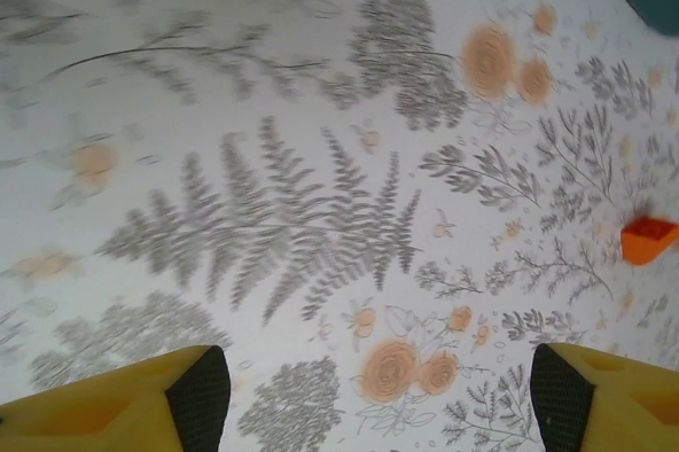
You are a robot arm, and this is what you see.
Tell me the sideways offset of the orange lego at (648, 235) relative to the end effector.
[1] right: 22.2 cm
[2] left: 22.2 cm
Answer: [1]
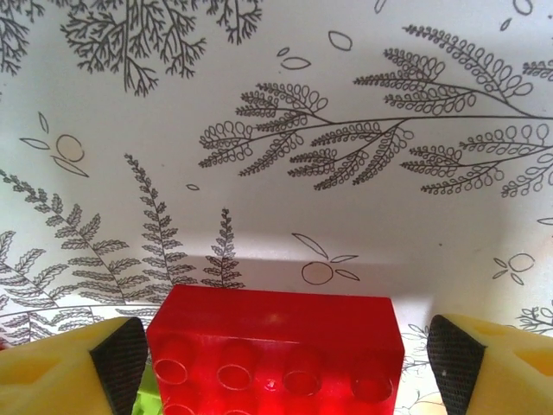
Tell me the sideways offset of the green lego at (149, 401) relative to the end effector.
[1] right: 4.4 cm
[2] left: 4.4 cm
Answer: [2]
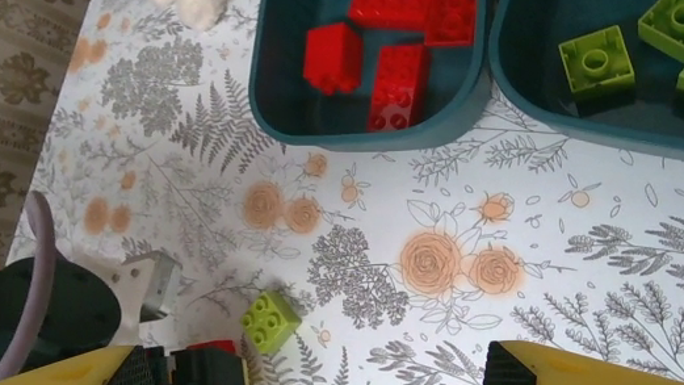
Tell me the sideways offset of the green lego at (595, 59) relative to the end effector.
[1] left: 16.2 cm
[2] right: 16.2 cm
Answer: [2]
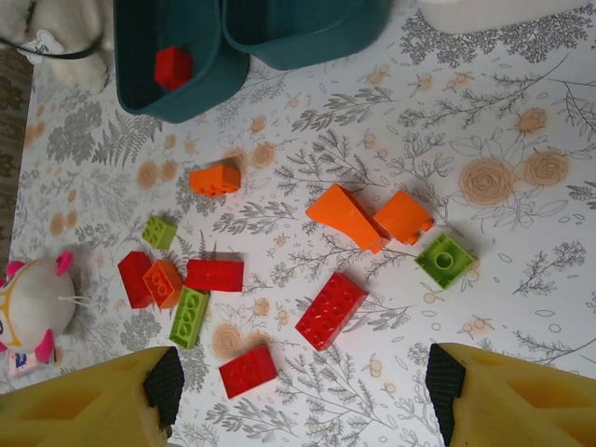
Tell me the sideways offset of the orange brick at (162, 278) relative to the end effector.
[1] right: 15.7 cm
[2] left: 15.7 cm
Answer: [2]
